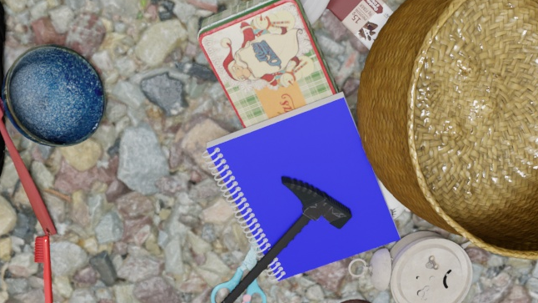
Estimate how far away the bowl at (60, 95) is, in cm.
85.7
